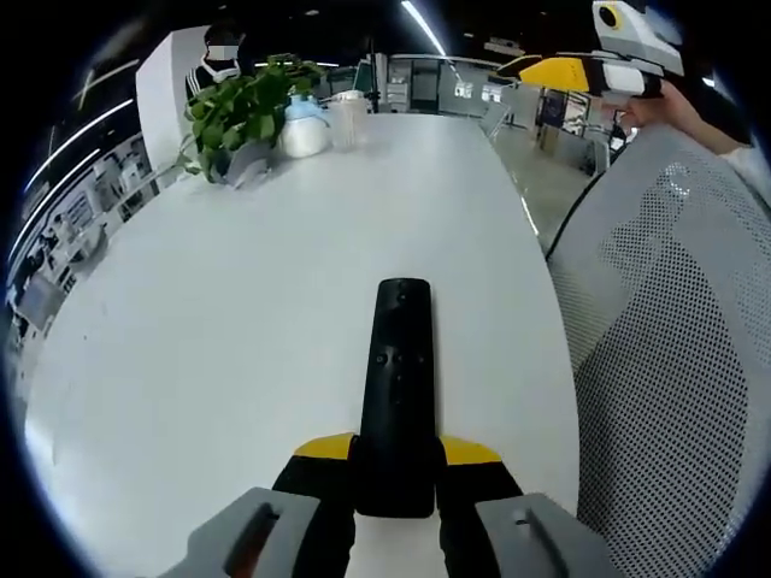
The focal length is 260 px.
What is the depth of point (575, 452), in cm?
11.0
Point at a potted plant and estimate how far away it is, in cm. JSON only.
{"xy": [231, 127], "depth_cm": 34.2}
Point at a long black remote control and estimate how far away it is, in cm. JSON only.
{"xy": [394, 446], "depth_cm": 10.2}
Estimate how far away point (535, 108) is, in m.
3.311
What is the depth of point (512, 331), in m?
0.171
